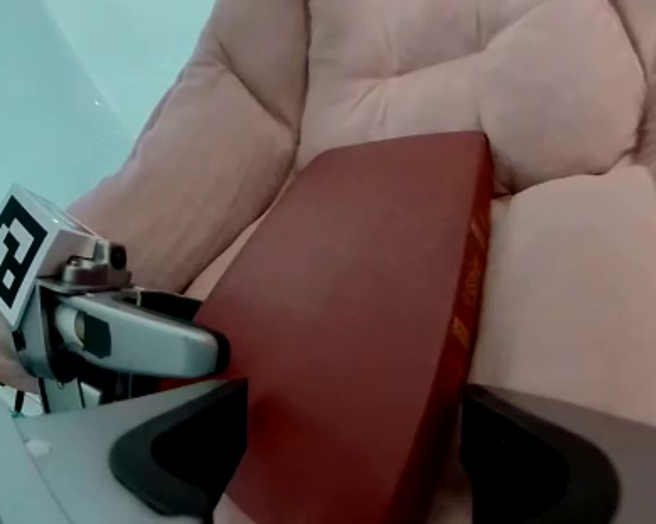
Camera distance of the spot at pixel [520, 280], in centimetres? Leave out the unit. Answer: 10.0
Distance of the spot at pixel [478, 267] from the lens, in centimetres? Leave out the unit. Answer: 11.4
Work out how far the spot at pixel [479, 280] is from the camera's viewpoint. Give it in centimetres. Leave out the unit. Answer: 11.5
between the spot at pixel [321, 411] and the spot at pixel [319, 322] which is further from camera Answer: spot at pixel [319, 322]
